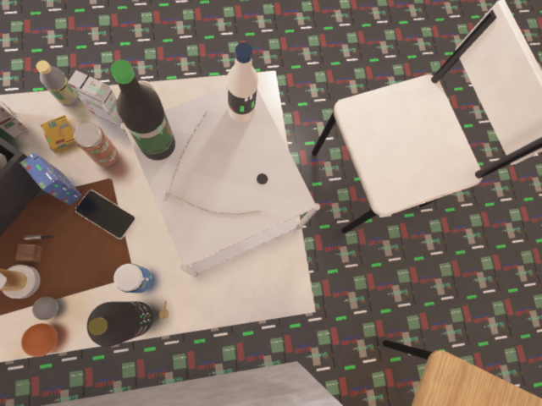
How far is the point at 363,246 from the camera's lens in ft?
5.940

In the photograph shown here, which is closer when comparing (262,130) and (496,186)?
(262,130)

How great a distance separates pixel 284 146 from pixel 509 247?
1452 millimetres

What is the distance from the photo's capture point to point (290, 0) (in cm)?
206.8

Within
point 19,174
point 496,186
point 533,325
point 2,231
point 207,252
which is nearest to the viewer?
point 207,252

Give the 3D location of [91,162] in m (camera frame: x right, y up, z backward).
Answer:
(-0.499, 0.112, -1.142)

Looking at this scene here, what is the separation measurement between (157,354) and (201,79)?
108.2cm

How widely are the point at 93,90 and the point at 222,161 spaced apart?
15.19 inches

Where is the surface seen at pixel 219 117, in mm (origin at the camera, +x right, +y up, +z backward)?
(-115, 191, -925)

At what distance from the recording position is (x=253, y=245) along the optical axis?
111.5 cm

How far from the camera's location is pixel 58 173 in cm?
103.3

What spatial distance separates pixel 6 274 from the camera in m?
0.935

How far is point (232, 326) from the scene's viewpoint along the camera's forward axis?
168.6 centimetres

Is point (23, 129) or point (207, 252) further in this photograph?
point (23, 129)

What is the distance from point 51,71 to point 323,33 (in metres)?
1.387

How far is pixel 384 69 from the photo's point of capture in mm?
2024

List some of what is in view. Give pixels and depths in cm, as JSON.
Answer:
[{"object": "jar", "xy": [96, 144], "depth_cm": 100.4}, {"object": "bottle", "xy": [142, 113], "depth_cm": 69.4}, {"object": "box", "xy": [59, 134], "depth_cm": 112.5}]

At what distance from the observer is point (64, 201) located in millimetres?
1073
